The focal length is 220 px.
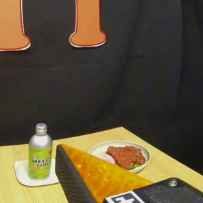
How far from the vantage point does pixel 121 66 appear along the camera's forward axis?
0.93m

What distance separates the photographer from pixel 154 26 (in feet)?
3.13

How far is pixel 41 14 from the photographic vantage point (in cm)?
71.1

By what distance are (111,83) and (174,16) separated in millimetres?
490

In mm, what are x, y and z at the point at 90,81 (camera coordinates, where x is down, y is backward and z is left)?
(-87, -886, 45)

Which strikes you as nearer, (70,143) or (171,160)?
(171,160)

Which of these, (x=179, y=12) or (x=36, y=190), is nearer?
(x=36, y=190)

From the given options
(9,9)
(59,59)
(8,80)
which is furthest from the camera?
(59,59)

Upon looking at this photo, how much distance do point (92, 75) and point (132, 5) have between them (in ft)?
1.25

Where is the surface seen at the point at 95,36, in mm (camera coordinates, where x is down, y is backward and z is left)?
(-281, -834, 16)

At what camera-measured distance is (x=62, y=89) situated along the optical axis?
840 mm

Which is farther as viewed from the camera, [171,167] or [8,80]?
[8,80]

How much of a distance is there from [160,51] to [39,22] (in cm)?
58.0

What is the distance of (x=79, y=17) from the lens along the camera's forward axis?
78.2 centimetres

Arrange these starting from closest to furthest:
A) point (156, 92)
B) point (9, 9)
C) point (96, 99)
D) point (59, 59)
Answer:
point (9, 9)
point (59, 59)
point (96, 99)
point (156, 92)

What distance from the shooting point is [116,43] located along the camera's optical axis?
35.09 inches

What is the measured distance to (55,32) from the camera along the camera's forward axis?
0.76 meters

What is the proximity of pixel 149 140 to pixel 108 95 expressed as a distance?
0.41 meters

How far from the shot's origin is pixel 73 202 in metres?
0.11

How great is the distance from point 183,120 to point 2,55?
3.025 ft

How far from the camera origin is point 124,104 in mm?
1014

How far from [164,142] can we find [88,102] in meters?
0.57

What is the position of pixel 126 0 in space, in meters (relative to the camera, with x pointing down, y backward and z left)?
(-0.456, -0.862, -0.138)
